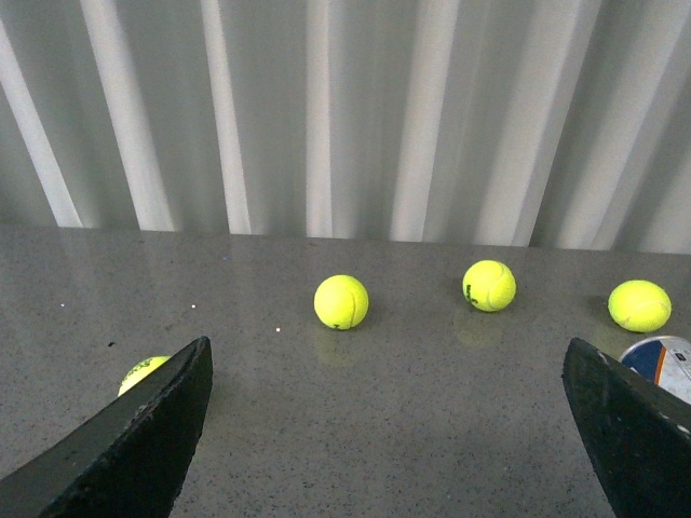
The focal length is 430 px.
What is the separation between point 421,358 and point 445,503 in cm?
17.1

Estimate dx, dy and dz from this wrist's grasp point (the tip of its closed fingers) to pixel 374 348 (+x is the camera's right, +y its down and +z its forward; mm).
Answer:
(26, 77, 411)

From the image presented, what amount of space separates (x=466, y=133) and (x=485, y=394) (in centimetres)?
40.4

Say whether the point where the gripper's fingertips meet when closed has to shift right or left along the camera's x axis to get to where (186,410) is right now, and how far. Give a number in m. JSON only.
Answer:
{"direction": "left", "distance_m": 0.041}

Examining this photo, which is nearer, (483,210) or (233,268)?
(233,268)

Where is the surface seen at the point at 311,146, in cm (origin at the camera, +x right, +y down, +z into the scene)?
(-5.2, -18.4, 66.7)

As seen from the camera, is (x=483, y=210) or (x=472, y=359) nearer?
(x=472, y=359)

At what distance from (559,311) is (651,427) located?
1.896 feet

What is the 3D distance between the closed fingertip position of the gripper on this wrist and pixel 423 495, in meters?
0.314

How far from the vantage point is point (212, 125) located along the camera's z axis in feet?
2.174

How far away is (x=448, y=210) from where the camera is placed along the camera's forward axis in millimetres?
737

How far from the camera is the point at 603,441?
8.6cm

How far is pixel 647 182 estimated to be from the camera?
70.0cm

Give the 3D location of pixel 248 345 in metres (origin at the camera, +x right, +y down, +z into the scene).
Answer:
(-0.113, 0.094, 0.505)

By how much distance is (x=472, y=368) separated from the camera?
0.492 metres

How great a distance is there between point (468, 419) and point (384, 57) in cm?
49.0

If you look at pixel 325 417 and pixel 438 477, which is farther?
pixel 325 417

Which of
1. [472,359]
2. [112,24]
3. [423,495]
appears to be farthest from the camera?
[112,24]

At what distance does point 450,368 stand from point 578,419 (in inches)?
16.17

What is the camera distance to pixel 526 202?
0.706m

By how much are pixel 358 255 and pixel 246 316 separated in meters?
0.234

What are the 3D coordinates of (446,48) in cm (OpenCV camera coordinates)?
(13.9, -29.8, 58.7)

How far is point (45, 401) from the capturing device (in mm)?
422

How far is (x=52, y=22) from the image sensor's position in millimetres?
596

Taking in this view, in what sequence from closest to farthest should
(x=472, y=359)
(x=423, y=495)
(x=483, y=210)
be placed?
(x=423, y=495), (x=472, y=359), (x=483, y=210)

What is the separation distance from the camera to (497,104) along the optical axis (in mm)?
649

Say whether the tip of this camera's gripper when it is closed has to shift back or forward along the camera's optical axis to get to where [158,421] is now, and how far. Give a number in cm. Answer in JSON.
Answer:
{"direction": "back", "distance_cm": 2.6}
